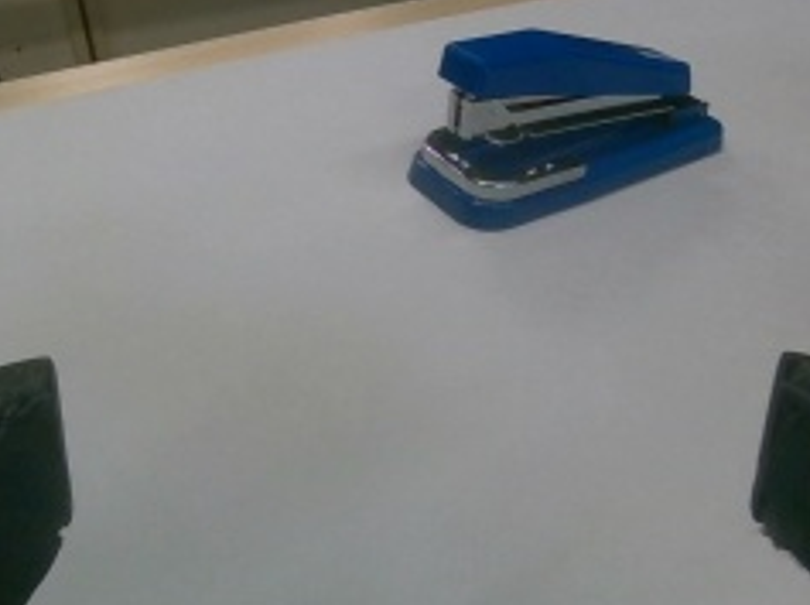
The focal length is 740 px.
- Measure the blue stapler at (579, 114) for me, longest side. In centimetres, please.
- 11 centimeters, roughly.
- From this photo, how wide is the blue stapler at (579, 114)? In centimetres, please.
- 7 centimeters or so.
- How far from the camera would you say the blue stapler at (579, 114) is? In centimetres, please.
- It's roughly 29 centimeters from the lens.
